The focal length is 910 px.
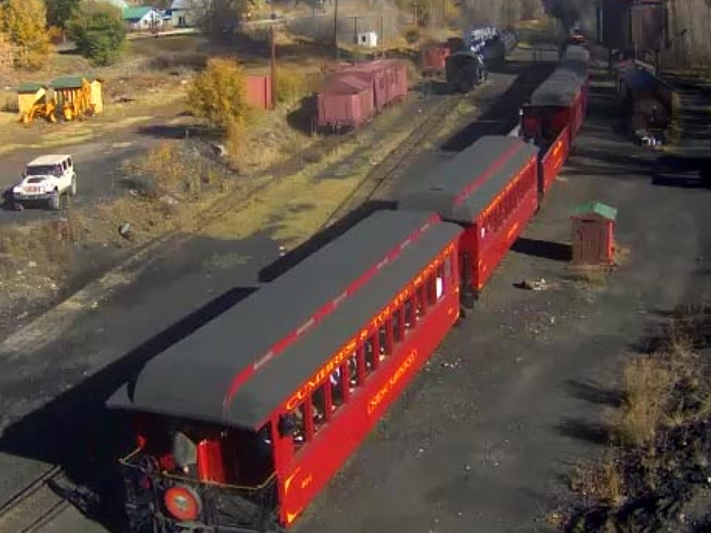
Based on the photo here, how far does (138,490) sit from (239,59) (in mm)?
59142

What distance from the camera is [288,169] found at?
3556 cm

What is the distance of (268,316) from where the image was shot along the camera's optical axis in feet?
39.4

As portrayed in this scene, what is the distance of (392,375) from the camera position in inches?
565

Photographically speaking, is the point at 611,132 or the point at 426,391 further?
the point at 611,132

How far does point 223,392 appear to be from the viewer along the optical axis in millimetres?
10049

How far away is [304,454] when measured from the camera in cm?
1134

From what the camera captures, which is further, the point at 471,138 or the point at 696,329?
the point at 471,138

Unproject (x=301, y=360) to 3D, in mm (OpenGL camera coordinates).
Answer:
(-667, -1150, -11207)

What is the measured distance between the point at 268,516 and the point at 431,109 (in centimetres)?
3986

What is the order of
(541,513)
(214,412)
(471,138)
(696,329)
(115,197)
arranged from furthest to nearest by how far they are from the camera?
(471,138)
(115,197)
(696,329)
(541,513)
(214,412)

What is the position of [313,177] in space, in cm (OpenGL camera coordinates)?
(-158, 337, -3430)

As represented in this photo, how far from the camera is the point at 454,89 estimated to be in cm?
5367

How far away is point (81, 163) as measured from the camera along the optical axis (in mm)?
36205

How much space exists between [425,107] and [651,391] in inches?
1391

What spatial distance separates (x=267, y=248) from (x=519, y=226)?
22.8 ft

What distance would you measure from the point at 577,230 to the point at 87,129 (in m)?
29.5

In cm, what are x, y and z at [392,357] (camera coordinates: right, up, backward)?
(58, -141, -1419)

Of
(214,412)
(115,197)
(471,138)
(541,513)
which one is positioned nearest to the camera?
(214,412)

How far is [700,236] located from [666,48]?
43.1m

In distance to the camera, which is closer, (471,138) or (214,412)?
(214,412)

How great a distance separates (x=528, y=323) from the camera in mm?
19481

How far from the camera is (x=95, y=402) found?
16425mm
